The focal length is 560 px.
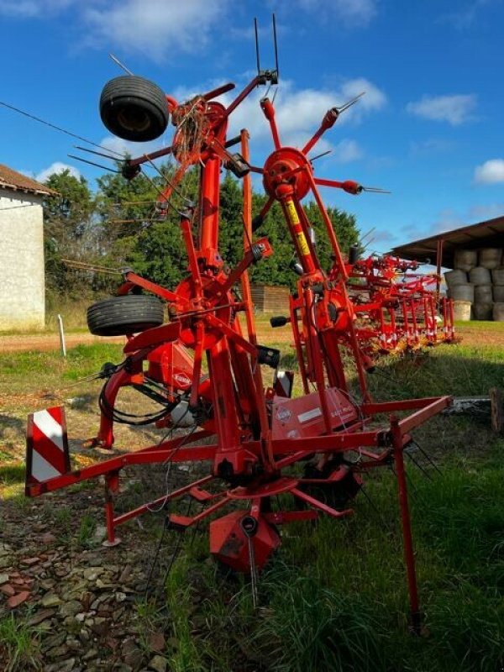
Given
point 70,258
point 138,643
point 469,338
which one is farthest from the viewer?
point 70,258

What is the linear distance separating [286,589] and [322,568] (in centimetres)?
35

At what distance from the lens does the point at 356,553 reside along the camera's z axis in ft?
11.9

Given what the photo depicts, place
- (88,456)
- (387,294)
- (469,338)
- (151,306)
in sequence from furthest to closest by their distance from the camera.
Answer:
(469,338)
(387,294)
(88,456)
(151,306)

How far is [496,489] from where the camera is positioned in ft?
14.5

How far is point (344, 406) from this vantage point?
473 centimetres

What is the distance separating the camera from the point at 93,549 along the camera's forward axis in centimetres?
414

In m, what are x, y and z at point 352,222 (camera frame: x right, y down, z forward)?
(6.39, -7.25, 35.41)

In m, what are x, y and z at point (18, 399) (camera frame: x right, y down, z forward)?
(-4.17, 1.13, 9.91)

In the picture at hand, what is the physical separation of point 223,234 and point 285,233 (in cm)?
416

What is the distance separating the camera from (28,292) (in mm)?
23469

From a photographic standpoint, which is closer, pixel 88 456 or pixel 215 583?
pixel 215 583

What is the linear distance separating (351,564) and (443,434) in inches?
156

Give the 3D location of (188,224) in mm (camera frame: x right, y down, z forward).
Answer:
(-417, -732, 3654)

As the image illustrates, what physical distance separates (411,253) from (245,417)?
19835mm

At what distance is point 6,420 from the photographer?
8.42m

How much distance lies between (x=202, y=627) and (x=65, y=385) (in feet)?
29.4

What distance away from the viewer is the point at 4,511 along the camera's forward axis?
489cm

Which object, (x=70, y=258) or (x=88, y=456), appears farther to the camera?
(x=70, y=258)

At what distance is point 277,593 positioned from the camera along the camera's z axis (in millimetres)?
3053

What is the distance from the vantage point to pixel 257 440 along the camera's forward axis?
412 cm

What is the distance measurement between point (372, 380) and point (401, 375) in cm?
51

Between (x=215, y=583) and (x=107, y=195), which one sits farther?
(x=107, y=195)
